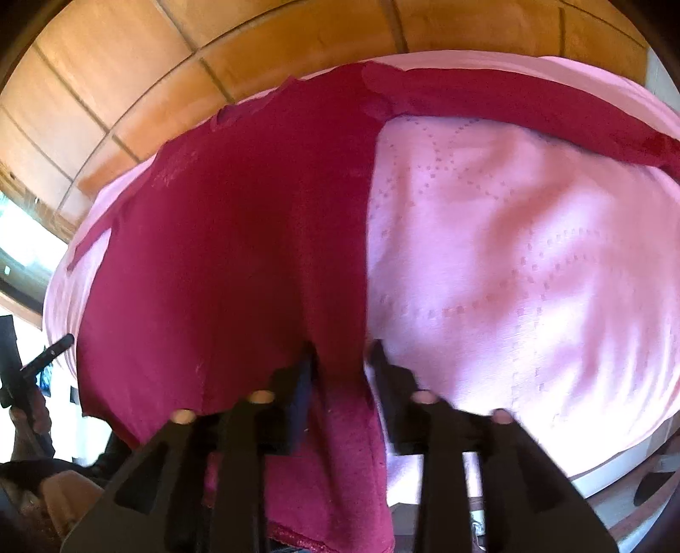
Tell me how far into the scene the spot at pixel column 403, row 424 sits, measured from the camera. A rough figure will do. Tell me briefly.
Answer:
Along the camera's viewing axis, the spot at pixel column 403, row 424 is 3 inches out.
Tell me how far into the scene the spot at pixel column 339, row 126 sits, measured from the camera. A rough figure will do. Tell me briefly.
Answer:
Along the camera's viewing axis, the spot at pixel column 339, row 126 is 7 inches out.
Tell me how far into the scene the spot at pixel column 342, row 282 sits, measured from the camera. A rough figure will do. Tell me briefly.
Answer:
Along the camera's viewing axis, the spot at pixel column 342, row 282 is 5 inches out.
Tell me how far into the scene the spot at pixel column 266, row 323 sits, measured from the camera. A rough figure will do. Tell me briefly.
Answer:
Along the camera's viewing axis, the spot at pixel column 266, row 323 is 5 inches out.
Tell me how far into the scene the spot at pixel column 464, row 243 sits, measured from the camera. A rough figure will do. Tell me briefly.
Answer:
Along the camera's viewing axis, the spot at pixel column 464, row 243 is 5 inches out.
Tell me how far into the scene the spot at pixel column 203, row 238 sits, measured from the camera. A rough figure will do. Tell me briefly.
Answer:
Along the camera's viewing axis, the spot at pixel column 203, row 238 is 7 inches out.
